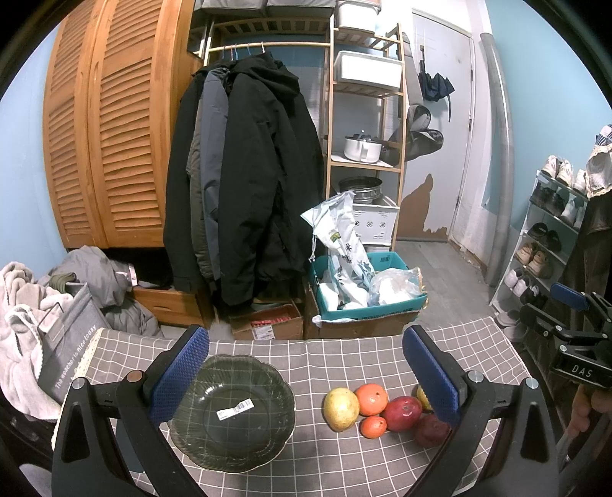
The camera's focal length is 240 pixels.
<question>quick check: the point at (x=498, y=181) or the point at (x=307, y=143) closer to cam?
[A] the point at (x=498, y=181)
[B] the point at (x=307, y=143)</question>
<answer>[B]</answer>
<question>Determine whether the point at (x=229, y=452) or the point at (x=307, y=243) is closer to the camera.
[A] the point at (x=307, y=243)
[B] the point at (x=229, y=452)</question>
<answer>[B]</answer>
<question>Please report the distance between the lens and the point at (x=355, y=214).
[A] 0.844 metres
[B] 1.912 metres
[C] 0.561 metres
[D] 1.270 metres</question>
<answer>[A]</answer>
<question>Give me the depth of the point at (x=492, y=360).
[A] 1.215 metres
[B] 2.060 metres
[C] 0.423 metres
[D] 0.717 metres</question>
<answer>[C]</answer>
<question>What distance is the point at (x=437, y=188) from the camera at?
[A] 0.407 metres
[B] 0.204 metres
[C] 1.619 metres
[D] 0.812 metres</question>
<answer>[C]</answer>
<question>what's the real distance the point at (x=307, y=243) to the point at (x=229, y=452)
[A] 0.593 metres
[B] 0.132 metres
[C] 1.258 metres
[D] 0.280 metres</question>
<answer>[A]</answer>
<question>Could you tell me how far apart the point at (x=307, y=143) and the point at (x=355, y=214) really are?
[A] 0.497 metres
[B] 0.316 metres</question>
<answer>[B]</answer>
